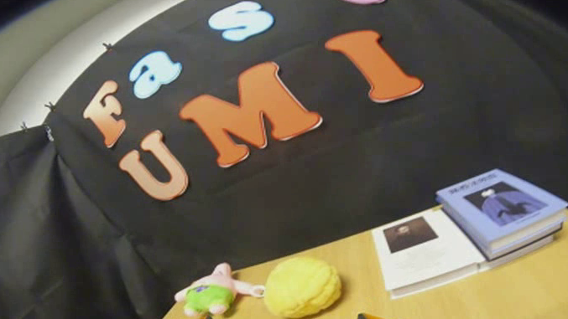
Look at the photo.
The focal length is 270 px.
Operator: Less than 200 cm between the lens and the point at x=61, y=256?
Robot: Yes
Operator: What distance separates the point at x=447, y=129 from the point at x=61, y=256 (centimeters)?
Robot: I'd say 142.6 cm.
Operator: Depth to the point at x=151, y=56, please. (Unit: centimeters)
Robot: Around 82.7 cm.
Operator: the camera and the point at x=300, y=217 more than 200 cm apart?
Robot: No
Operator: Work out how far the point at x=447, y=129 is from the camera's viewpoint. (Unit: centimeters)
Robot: The depth is 68.1 cm.
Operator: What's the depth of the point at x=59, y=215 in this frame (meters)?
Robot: I'd estimate 0.838 m.
